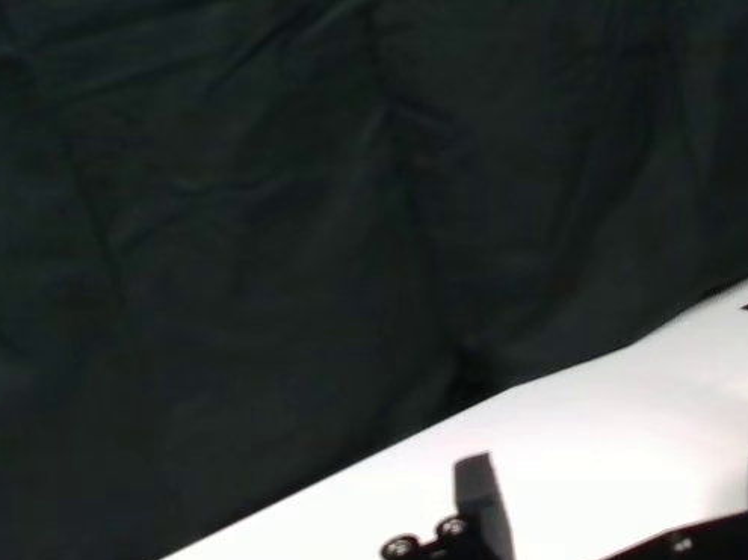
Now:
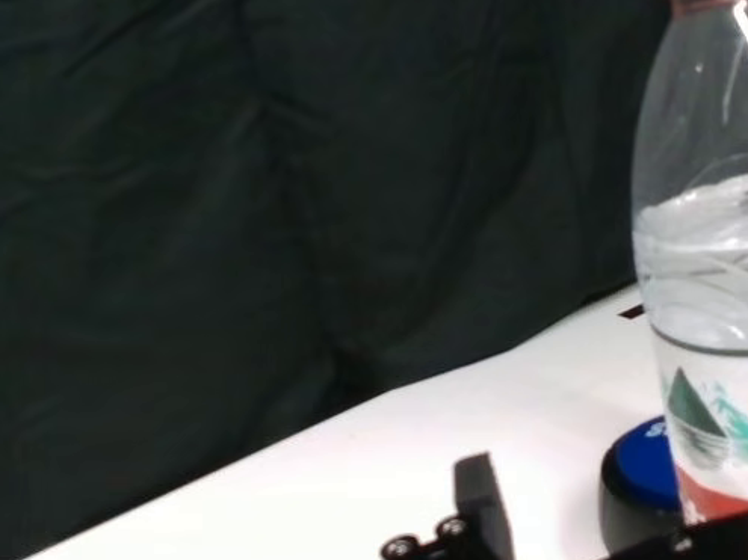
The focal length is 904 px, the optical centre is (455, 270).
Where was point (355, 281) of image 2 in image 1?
[478, 279]
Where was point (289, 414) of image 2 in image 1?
[415, 410]
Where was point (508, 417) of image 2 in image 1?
[638, 413]
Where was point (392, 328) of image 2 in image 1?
[513, 325]
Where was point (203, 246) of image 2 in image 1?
[336, 247]
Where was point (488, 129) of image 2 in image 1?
[609, 125]
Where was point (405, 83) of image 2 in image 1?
[527, 82]
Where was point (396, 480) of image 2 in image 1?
[531, 475]
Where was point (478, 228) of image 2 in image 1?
[598, 225]
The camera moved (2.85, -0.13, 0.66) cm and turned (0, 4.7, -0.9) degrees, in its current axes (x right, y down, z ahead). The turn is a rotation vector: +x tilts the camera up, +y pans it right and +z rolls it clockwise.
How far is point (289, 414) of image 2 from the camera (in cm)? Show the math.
Same point in image 1: (415, 410)
Lens distortion: small
With the camera's turn undone = (415, 410) rotated by (0, -4.7, 0.9) degrees = (338, 410)
Disparity in x = 338 - 289 = 49 px
Pixels from centre = 338 - 455 = -117 px
Depth = (focal length · move right - pixels from centre · move ahead) / disparity = (904 · 2.85 - (-117) · 0.66) / 49 = (2576.4 - (-77.22)) / 49 = 2653.62 / 49 = 54.2 cm
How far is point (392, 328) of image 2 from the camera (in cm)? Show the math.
Same point in image 1: (513, 325)
Lens distortion: small
With the camera's turn undone = (513, 325) rotated by (0, -4.7, 0.9) degrees = (438, 325)
Disparity in x = 438 - 392 = 46 px
Pixels from centre = 438 - 455 = -17 px
Depth = (focal length · move right - pixels from centre · move ahead) / disparity = (904 · 2.85 - (-17) · 0.66) / 46 = (2576.4 - (-11.22)) / 46 = 2587.62 / 46 = 56.3 cm
